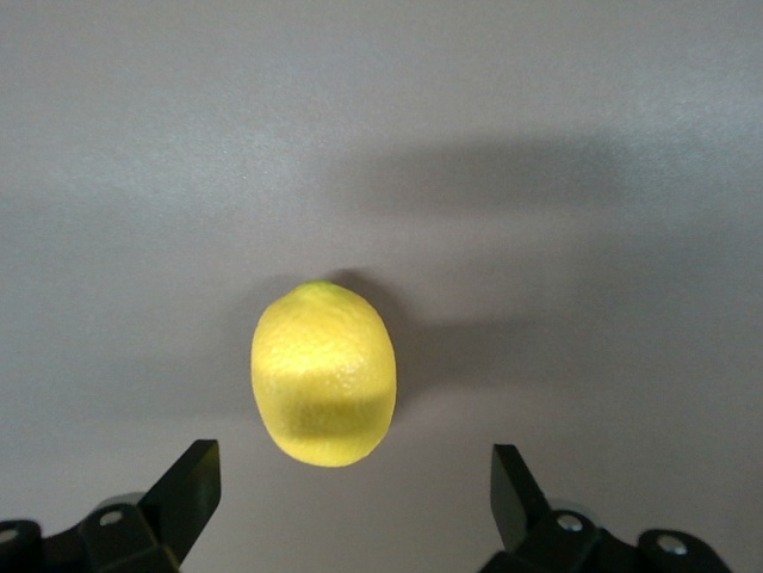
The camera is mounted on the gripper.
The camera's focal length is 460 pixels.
The fingertips would come level with the lemon after a forward move of 25 mm.
To line the gripper up with the lemon, it should move 14 mm left and 25 mm up.
